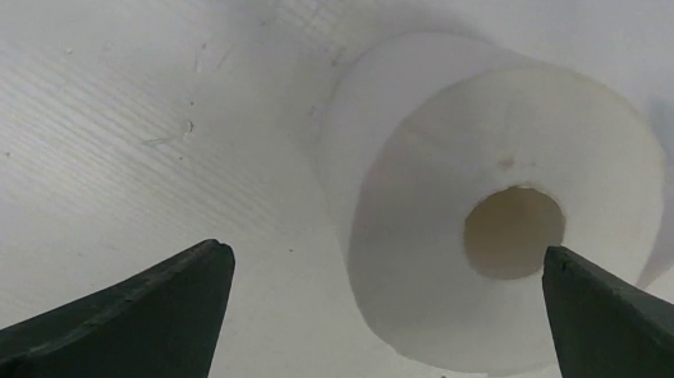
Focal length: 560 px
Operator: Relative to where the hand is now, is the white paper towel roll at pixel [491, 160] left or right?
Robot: right
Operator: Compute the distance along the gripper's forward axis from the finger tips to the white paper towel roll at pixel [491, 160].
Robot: 3.1 cm
